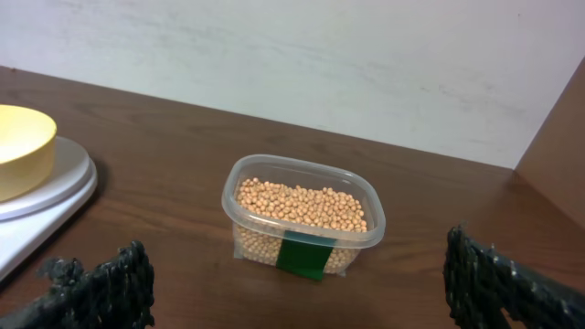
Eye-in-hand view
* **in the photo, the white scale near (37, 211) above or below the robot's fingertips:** above
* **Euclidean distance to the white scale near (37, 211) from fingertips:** 29 cm
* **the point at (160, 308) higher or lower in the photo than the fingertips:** lower
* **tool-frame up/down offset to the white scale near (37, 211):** 8 cm down
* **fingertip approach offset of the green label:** 14 cm
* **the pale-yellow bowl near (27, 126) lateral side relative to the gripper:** left
